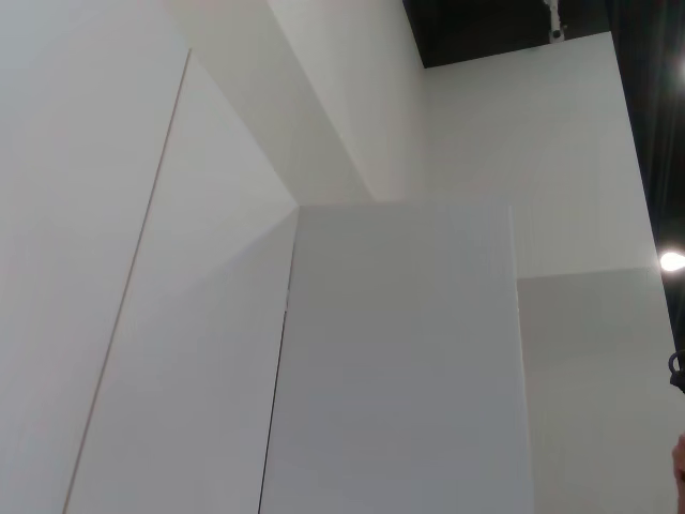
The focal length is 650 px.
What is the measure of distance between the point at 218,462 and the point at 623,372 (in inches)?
53.03

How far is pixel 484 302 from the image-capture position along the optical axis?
104.8 centimetres

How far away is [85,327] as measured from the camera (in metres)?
0.65

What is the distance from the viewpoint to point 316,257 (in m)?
1.16

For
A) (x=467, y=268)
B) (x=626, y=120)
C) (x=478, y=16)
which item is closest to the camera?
(x=467, y=268)

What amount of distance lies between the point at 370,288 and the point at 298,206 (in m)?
0.23

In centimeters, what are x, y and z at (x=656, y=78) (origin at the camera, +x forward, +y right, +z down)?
(361.9, 176.5, -99.7)

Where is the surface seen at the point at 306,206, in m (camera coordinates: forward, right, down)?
(1.219, -0.054, -0.101)

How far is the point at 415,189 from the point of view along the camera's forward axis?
226.6 cm

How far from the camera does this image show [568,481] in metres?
1.71

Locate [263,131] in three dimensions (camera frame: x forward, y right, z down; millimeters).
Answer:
(1161, -127, -229)

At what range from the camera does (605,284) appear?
6.461 feet

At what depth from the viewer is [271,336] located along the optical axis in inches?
41.43

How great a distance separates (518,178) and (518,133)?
205mm

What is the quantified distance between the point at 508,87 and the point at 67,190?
2.14 metres

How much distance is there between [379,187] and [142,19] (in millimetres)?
1096

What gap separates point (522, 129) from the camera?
236.5 cm

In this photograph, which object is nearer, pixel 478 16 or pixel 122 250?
pixel 122 250

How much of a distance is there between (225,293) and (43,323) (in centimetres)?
34.3

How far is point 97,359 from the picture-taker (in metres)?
0.67

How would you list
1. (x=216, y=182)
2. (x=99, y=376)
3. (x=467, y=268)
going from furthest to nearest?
(x=467, y=268)
(x=216, y=182)
(x=99, y=376)

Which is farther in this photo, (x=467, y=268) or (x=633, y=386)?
(x=633, y=386)

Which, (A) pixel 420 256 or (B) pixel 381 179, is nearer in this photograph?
(A) pixel 420 256
